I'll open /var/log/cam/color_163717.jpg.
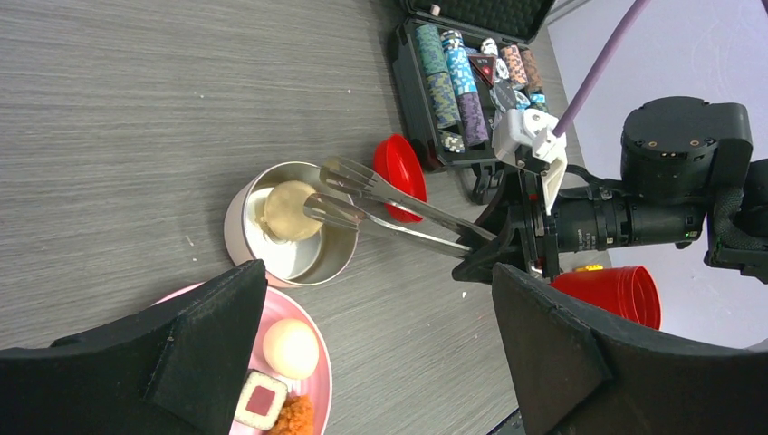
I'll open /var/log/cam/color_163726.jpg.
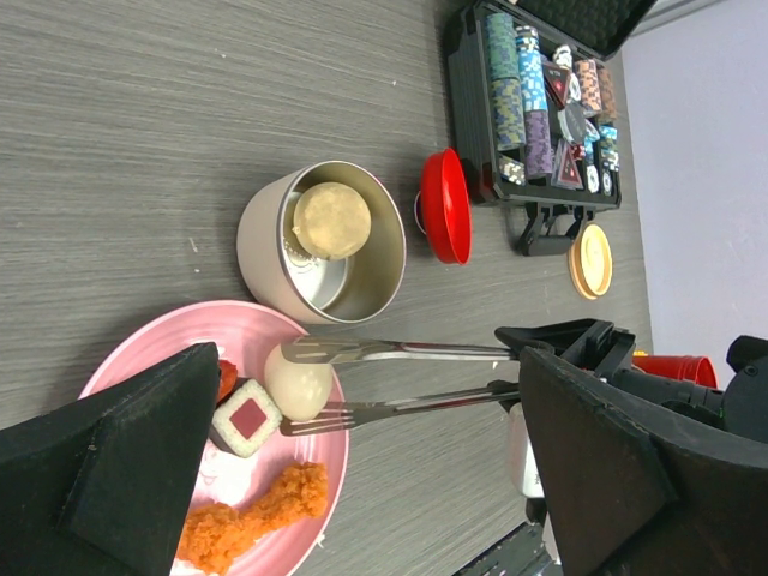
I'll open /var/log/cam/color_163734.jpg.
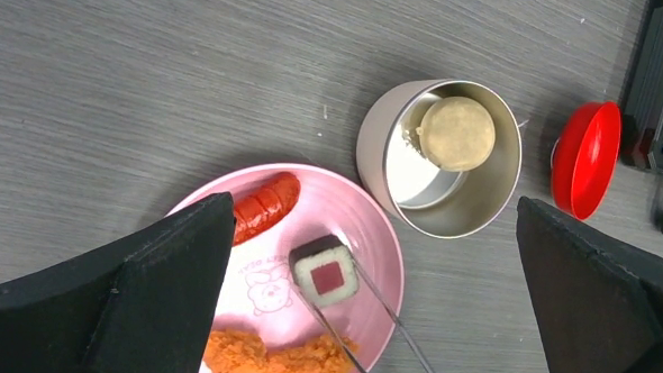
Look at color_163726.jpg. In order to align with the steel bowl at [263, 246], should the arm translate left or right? To reach the steel bowl at [263, 246], the hand has to go left.
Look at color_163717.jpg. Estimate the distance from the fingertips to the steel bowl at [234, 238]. Measured from the fingertips, the steel bowl at [234, 238] is 9.1 in away.
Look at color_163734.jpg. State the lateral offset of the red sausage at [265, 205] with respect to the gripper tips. Measured sideways from the fingers, the position of the red sausage at [265, 205] is 3.0 in to the left.
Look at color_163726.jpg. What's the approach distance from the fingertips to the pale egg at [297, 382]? For the fingertips to be even with the pale egg at [297, 382], the arm must advance 3.9 in.
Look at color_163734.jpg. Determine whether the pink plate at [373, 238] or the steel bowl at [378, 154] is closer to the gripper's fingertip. The jaws are nearer to one of the pink plate at [373, 238] and the steel bowl at [378, 154], namely the steel bowl.
